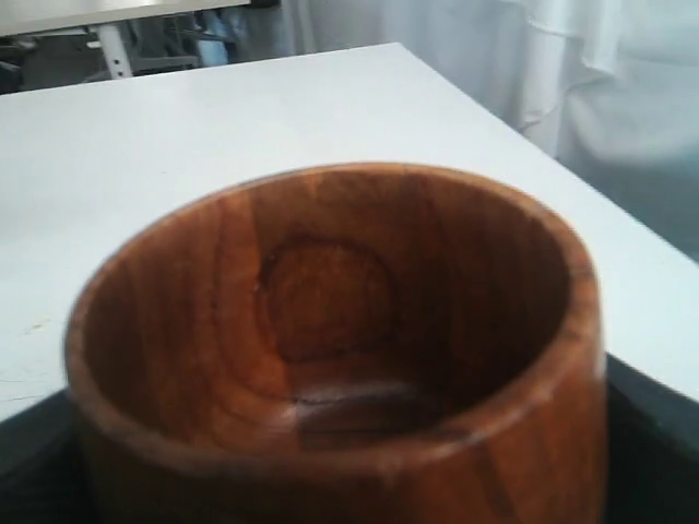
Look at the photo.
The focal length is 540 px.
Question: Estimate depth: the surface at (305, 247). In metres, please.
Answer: 0.113 metres, roughly.

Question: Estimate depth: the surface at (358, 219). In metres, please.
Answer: 0.110 metres, roughly.

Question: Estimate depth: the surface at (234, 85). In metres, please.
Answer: 0.834 metres, roughly.

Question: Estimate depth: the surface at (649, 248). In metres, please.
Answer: 0.489 metres, roughly.

